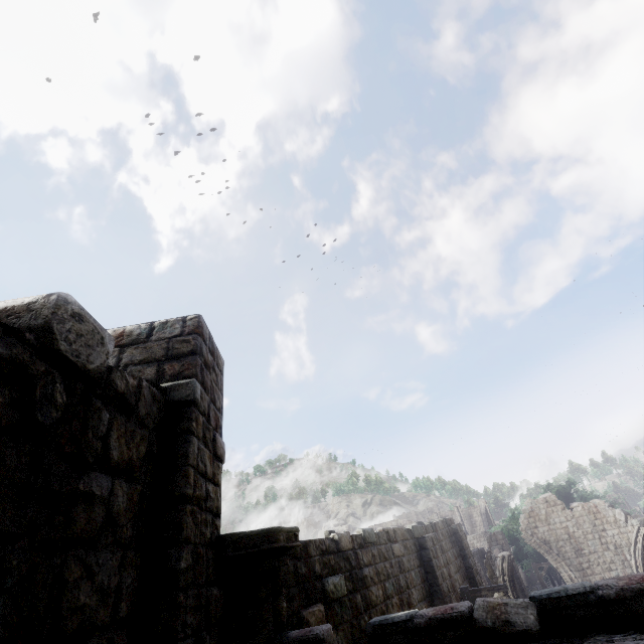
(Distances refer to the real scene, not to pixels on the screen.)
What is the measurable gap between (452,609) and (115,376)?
3.89 metres

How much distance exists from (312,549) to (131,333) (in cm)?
631

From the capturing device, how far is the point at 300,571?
22.1ft

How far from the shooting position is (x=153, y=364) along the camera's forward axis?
13.1 feet

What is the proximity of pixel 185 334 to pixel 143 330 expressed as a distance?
0.60 metres

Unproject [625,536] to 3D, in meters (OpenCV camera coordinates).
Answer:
(15.15, 10.73, 16.08)

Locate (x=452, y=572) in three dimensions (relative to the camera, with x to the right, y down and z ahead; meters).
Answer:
(5.58, 10.71, 13.79)

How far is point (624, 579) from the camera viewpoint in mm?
2779

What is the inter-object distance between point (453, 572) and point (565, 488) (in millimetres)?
49676

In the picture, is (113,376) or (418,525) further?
(418,525)

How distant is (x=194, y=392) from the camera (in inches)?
145

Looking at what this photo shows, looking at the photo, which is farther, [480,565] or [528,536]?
[480,565]

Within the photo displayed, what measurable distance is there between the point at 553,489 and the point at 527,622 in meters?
63.1

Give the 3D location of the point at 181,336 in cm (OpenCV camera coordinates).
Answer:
(-185, 19, 424)

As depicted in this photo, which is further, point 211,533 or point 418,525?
point 418,525

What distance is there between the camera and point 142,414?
3.08m

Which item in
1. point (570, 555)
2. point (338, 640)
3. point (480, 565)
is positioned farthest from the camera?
point (480, 565)

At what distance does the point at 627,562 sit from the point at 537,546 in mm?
3669

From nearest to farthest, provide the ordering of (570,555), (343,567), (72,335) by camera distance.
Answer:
(72,335) < (343,567) < (570,555)

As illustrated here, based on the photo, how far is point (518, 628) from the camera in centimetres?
278

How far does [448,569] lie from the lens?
44.4 feet

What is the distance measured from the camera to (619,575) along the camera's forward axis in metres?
15.7

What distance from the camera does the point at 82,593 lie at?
80.3 inches
